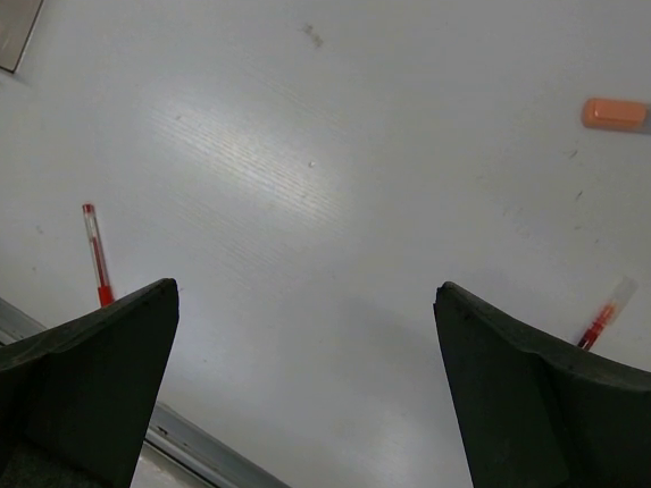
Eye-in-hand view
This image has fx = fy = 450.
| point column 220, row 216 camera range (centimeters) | 42.9 |
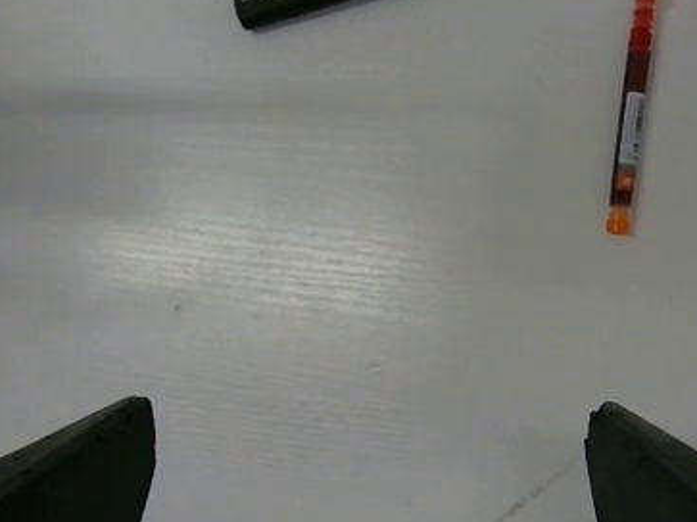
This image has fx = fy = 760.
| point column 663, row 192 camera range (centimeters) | 30.8 |
